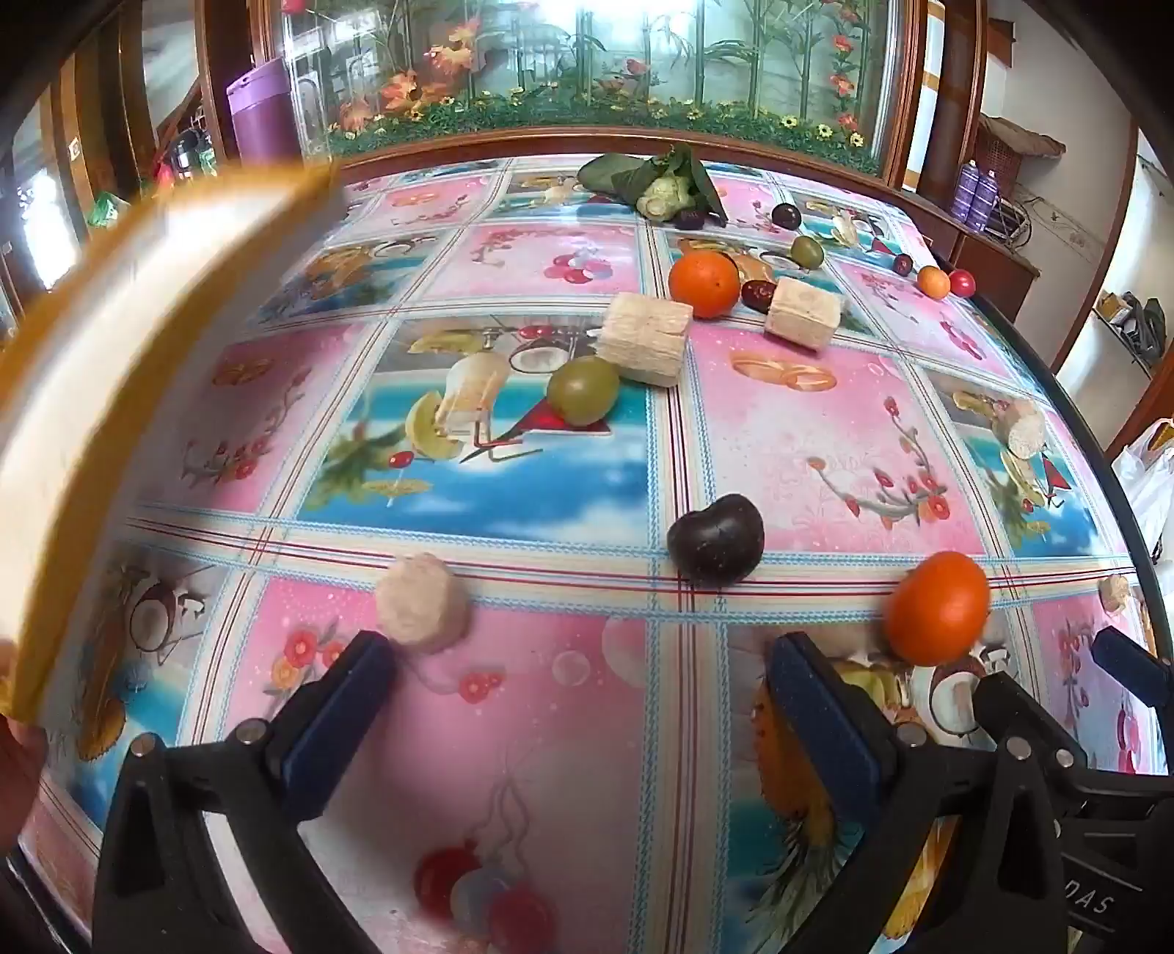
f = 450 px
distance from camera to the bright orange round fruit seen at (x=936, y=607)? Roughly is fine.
about 92mm
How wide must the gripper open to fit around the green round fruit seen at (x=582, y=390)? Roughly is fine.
about 26mm
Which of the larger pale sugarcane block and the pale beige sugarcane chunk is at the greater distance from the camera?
the larger pale sugarcane block
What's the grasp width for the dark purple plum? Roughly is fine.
about 27mm
